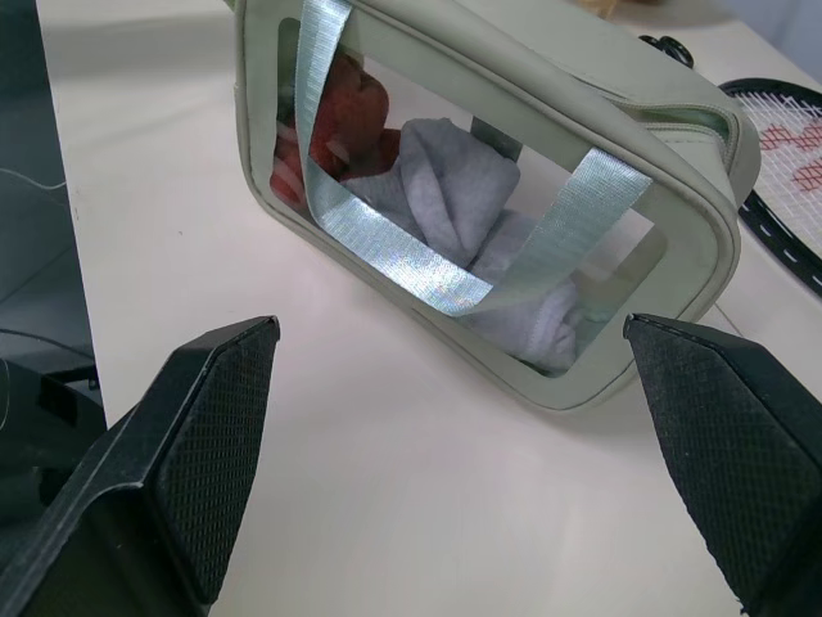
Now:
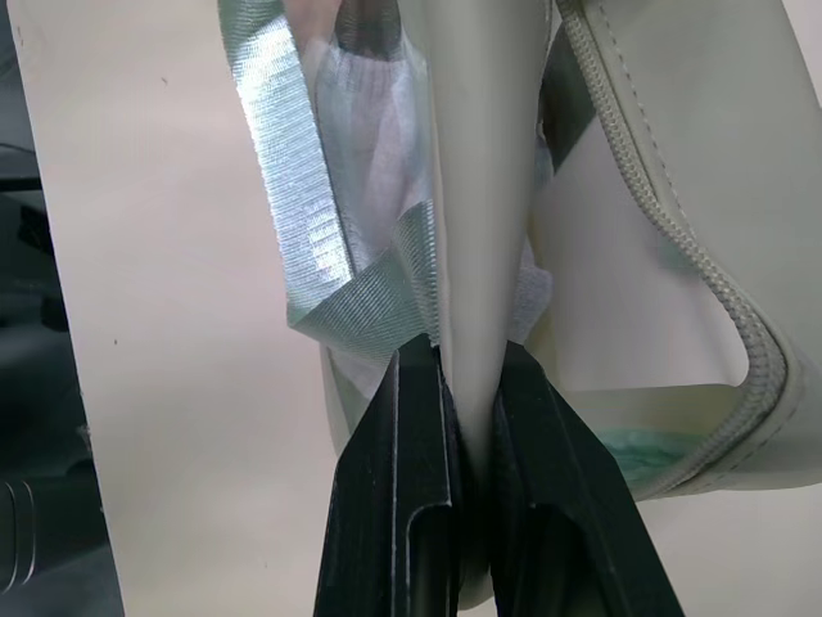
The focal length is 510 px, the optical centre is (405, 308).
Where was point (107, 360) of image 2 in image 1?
hidden
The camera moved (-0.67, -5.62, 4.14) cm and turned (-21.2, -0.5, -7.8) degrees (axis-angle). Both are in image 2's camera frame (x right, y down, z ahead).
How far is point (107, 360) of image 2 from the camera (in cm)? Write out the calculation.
In image 1: hidden, so can't triangulate
Estimated depth ≈ 19.6 cm
